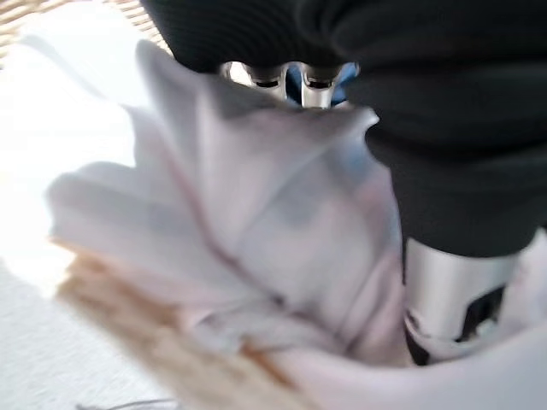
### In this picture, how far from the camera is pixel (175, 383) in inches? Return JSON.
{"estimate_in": 4.0}

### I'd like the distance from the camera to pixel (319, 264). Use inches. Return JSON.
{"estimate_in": 3.8}

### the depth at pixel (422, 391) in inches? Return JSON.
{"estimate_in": 3.5}

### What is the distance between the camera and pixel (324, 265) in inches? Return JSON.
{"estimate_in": 3.8}

